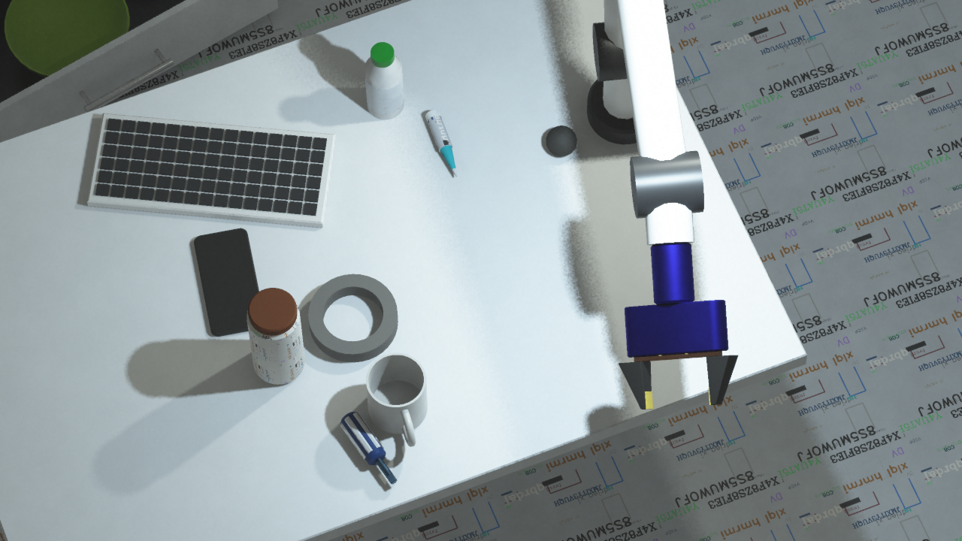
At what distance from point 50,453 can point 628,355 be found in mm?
738

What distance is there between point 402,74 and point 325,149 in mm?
138

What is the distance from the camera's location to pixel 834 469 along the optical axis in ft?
18.680

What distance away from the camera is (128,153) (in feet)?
16.053

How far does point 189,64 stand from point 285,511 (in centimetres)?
148.3

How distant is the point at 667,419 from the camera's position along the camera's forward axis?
5.733m

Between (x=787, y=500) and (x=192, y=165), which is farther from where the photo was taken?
(x=787, y=500)

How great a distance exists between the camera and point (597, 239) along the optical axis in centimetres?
485.1

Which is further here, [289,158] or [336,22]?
[336,22]

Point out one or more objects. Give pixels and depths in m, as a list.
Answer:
- ball (561, 140): 4.872 m
- phone (226, 279): 4.820 m

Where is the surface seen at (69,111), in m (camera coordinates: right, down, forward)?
(-0.635, -0.245, 5.922)

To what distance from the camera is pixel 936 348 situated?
5.783m

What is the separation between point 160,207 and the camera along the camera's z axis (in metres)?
4.862

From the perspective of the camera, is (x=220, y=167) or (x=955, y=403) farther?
(x=955, y=403)

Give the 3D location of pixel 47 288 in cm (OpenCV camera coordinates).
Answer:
(-54.5, 2.3, 482.6)

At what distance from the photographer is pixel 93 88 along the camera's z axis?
590.8cm

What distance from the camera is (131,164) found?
488.6 cm

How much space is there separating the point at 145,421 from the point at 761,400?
130.6 cm
